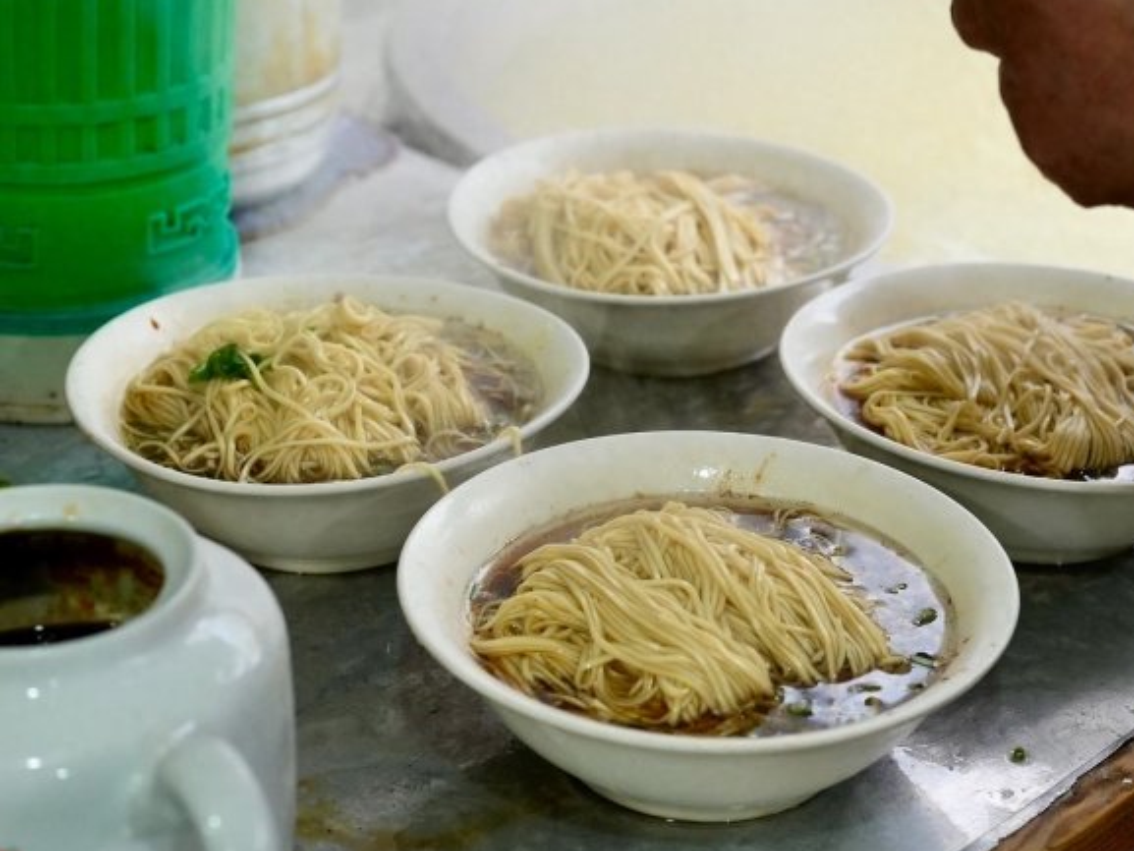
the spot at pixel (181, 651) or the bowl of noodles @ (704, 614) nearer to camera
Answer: spot at pixel (181, 651)
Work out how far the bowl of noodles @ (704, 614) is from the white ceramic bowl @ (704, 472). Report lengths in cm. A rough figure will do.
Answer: 10
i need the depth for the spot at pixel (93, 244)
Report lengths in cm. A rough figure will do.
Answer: 117
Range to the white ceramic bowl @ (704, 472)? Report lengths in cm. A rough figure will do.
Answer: 104
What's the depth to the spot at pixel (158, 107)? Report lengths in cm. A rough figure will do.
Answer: 117
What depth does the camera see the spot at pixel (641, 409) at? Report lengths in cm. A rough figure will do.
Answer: 120
